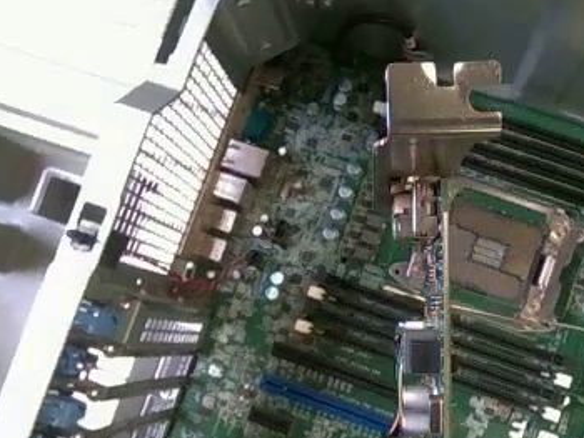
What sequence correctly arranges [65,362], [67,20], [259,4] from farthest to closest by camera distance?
[67,20], [259,4], [65,362]

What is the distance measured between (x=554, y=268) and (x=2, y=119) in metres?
0.377

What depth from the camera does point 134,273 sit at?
12.70 inches

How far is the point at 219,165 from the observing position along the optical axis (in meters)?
0.385

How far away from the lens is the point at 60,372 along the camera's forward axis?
11.08 inches

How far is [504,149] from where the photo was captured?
0.386 m

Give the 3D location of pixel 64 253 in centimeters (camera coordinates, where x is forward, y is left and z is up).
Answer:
(25.9, 8.6, -1.4)

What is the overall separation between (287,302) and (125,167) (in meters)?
0.160

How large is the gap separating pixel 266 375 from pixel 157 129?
6.51 inches

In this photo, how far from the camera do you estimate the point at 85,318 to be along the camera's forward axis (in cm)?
27.9

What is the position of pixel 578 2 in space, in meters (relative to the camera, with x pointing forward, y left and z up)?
(0.262, -0.114, 0.087)

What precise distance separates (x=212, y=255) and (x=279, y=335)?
0.061 metres

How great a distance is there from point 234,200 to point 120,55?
0.159m

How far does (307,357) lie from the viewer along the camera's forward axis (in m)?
0.376

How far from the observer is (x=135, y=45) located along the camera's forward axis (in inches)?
18.60

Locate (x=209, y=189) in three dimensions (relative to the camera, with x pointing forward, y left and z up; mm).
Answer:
(381, 45, 16)

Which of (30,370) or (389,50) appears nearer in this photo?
(30,370)

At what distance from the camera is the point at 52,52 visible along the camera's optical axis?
1.583 ft

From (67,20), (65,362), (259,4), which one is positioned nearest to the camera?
(65,362)

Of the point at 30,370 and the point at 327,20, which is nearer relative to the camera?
the point at 30,370

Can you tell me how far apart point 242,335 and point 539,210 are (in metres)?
0.191

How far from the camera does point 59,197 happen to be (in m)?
0.423

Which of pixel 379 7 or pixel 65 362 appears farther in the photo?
pixel 379 7
